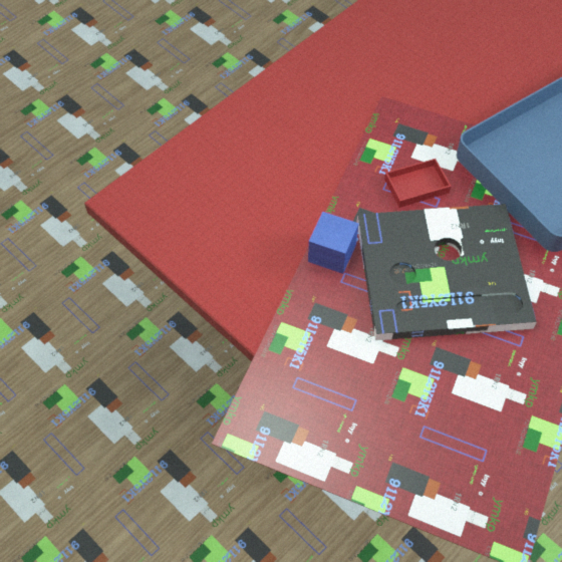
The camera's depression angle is 59°.
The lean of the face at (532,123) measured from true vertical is 90°.
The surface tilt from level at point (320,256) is 90°.
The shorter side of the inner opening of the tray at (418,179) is 4.7 cm.
